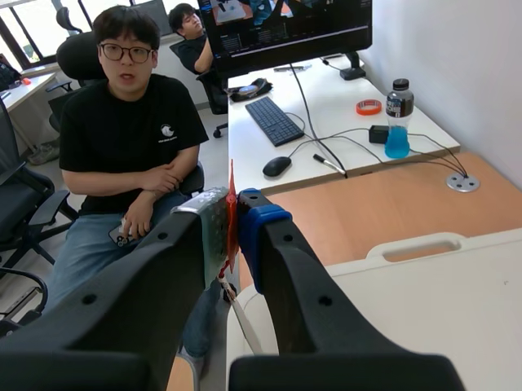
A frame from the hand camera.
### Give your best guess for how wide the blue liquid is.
0.059 metres

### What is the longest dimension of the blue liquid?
0.093 metres

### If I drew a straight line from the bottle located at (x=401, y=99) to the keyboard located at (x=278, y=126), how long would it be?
0.487 metres

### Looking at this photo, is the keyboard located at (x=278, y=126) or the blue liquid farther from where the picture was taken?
The keyboard

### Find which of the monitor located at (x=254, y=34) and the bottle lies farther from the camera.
The monitor

